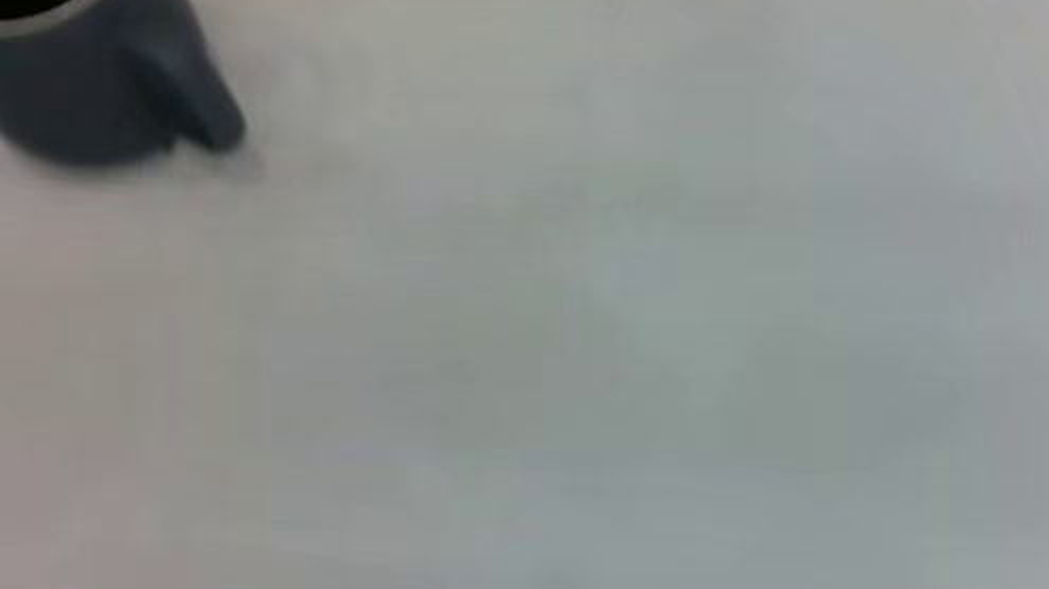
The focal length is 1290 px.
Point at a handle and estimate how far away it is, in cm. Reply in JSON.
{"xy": [185, 87], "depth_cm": 49.3}
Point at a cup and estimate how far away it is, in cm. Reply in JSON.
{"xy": [111, 77], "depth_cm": 47.2}
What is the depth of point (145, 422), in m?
0.49
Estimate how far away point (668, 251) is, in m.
0.53
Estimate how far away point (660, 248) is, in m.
0.53
